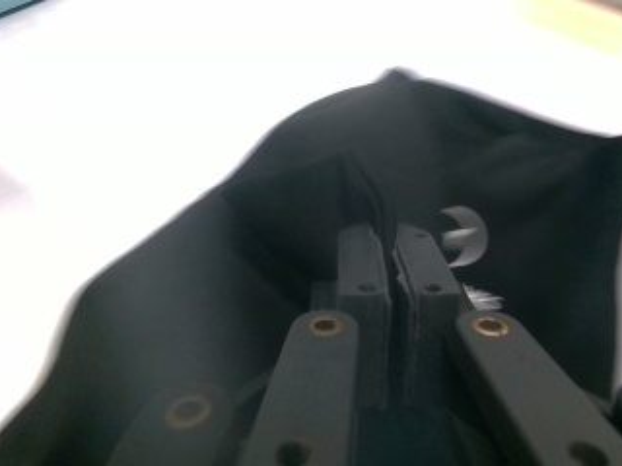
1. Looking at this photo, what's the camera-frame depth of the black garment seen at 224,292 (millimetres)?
141 mm
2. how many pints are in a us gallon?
8 pints
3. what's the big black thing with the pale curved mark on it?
it's a piece of black fabric, maybe a garment.
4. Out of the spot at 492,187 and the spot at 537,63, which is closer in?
the spot at 492,187
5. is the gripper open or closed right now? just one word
closed
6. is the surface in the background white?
yes, the background surface is white.
